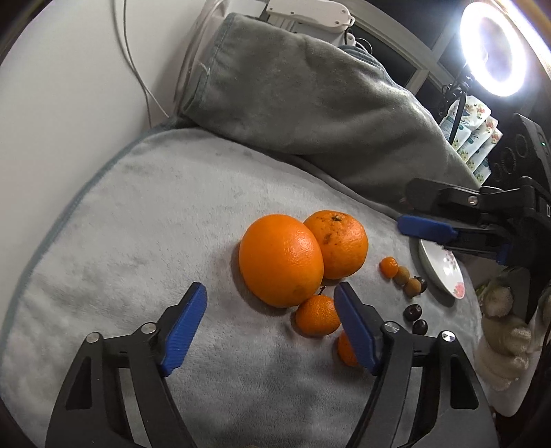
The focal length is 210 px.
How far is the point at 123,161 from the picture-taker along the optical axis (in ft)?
0.611

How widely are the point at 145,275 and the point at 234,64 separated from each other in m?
0.269

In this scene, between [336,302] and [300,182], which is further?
[300,182]

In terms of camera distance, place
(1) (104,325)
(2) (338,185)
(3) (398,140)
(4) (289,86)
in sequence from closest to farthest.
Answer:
(1) (104,325)
(4) (289,86)
(3) (398,140)
(2) (338,185)

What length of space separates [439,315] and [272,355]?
29.7 centimetres

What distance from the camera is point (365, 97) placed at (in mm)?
225

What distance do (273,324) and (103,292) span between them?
130 millimetres

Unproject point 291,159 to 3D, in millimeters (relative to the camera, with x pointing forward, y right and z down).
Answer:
(318, 32, -108)

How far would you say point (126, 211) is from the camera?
0.157 meters

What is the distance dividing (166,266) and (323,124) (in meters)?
0.261

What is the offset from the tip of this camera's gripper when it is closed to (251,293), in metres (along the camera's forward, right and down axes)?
(0.030, -0.015, 0.016)

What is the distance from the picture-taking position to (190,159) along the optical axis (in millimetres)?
234

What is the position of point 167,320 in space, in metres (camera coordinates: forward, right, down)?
(0.077, -0.044, 0.039)

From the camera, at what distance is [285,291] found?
0.136 m

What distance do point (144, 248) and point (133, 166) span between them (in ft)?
0.349

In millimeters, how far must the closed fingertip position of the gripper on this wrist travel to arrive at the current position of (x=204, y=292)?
42

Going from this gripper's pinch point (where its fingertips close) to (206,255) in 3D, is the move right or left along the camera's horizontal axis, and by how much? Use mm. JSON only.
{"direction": "left", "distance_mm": 53}

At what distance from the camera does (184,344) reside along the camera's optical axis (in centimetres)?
7.5

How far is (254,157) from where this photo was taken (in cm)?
29.0

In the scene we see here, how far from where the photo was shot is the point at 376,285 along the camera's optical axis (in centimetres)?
22.8

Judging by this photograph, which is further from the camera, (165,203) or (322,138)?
(322,138)

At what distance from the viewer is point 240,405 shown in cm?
10.1

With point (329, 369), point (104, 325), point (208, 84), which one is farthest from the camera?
point (208, 84)

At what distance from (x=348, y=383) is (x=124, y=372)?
0.550 ft

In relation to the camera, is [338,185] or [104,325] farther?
[338,185]

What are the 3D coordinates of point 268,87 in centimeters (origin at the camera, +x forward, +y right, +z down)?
(24.5, -0.4, -19.5)

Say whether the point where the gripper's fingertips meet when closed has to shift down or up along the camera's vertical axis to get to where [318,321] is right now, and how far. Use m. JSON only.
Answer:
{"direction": "down", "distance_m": 0.034}
